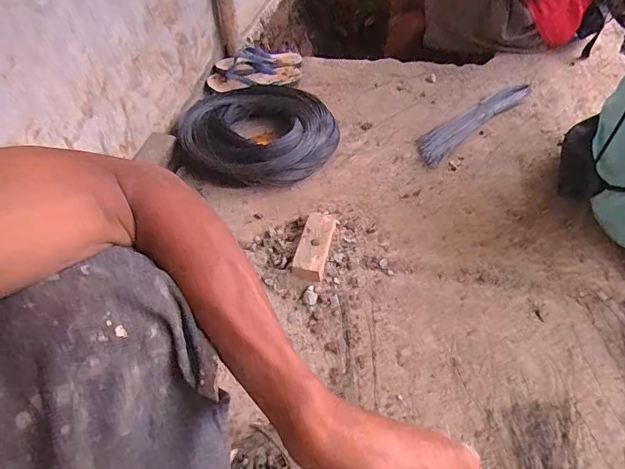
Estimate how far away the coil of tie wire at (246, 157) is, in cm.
101.3
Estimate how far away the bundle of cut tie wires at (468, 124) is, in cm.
104.7
